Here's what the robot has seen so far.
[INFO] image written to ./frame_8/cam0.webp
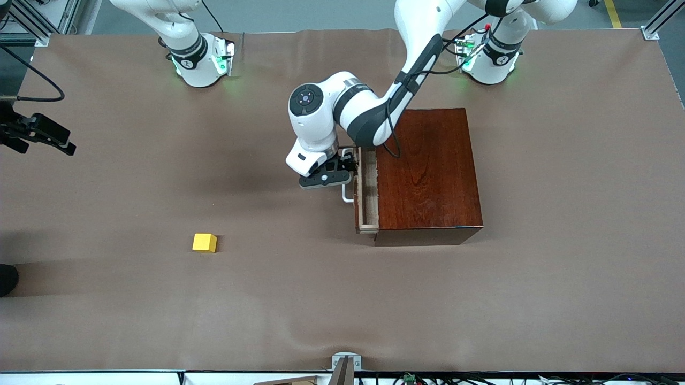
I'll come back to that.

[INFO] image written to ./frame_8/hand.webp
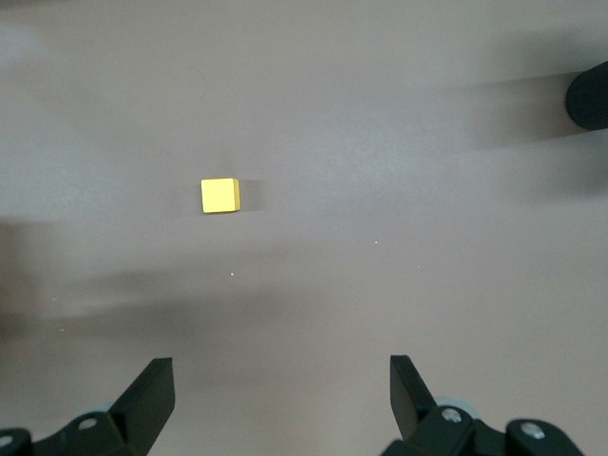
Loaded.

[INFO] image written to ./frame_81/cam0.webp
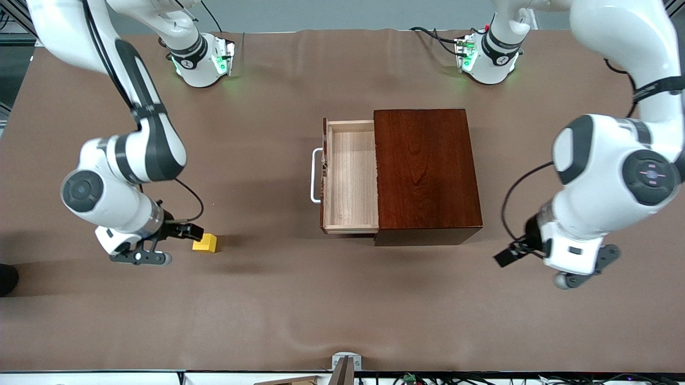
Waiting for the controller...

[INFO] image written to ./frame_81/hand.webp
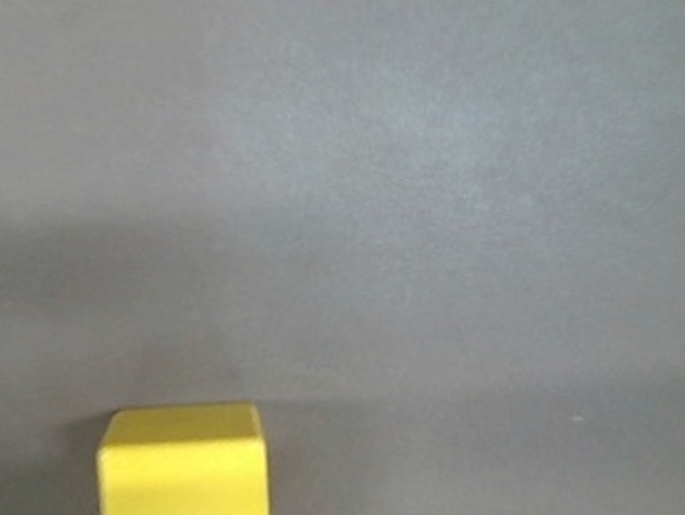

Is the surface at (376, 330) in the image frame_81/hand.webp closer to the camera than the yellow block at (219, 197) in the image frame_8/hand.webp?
Yes.
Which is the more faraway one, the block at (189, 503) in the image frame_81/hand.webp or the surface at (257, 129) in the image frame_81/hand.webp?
The surface at (257, 129) in the image frame_81/hand.webp.
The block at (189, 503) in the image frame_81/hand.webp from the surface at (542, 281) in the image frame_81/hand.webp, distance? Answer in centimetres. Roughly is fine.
~14 centimeters.
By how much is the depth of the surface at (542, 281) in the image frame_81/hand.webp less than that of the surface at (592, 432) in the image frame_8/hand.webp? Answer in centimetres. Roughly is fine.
32 centimeters.
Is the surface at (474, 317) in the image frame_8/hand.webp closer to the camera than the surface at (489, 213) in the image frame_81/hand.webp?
No.
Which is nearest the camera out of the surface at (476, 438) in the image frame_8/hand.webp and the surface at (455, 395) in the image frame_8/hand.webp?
The surface at (476, 438) in the image frame_8/hand.webp.
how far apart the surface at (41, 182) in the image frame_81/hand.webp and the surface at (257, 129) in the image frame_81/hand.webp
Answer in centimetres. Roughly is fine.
~8 centimeters.
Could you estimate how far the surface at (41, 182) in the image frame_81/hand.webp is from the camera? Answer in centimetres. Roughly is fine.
~28 centimeters.
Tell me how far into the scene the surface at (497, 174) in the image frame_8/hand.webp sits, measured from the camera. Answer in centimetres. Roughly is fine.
~60 centimeters.
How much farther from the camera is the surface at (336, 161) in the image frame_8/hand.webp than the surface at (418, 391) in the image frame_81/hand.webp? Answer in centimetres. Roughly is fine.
30 centimeters.
